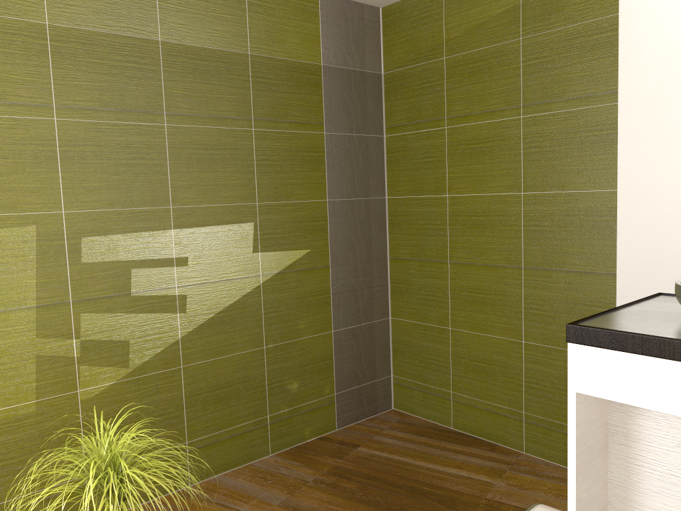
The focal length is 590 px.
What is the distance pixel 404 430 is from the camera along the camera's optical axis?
3813 millimetres

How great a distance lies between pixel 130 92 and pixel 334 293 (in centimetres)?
170

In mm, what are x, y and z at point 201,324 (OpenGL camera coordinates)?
(-745, -370, -3170)

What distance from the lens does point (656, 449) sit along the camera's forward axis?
1731mm

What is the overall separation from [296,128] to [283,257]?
772 mm

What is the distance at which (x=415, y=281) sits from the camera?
3.92 metres

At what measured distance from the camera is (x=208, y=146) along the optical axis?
314cm

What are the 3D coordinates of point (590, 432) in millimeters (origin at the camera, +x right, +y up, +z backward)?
(747, -529, -1760)

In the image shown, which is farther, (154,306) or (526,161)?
(526,161)

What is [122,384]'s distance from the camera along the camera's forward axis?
290 cm

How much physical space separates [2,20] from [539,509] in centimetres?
271

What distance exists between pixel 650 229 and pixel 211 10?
2.46m

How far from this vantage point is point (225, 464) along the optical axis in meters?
3.31

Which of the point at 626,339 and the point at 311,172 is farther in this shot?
the point at 311,172

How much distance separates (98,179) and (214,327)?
3.21 feet

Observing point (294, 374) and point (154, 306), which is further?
point (294, 374)

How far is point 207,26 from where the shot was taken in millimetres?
3101

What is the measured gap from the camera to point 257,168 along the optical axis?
3349 millimetres

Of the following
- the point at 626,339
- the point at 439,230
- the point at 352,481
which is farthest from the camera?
the point at 439,230

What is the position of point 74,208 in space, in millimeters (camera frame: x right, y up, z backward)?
(-1222, 216, -2714)

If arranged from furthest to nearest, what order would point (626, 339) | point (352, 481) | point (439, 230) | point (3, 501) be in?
point (439, 230)
point (352, 481)
point (3, 501)
point (626, 339)

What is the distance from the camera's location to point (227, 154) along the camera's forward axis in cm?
322

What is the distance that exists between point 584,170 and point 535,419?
141 cm
